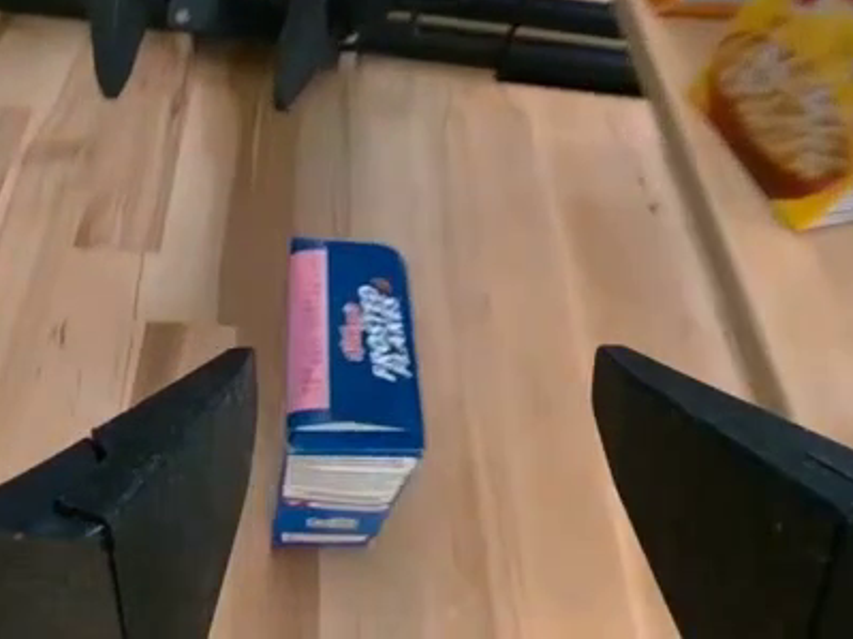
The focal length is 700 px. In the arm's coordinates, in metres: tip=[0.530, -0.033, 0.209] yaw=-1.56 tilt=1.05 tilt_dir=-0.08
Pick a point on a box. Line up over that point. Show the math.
Box: at (358, 443)
Spot straight below the gripper: (314, 636)
Error right in the image: about -0.001 m
Error up in the image: about 0.028 m
Image right, in the arm's axes = (cos(yaw), sin(yaw)) = (cos(-1.56), sin(-1.56)) = (0.011, -1.000)
Image up, in the arm's axes = (-sin(yaw), cos(yaw)) = (1.000, 0.011)
Move = error right * image right + error up * image up = -0.001 * (0.011, -1.000) + 0.028 * (1.000, 0.011) = (0.028, 0.001) m
New position = tip + move = (0.530, -0.033) + (0.028, 0.001) = (0.558, -0.032) m
Length of the move = sqrt(0.028^2 + 0.001^2) = 0.028 m
Already lined up (within 0.02 m)? 0.028 >= 0.02, so no
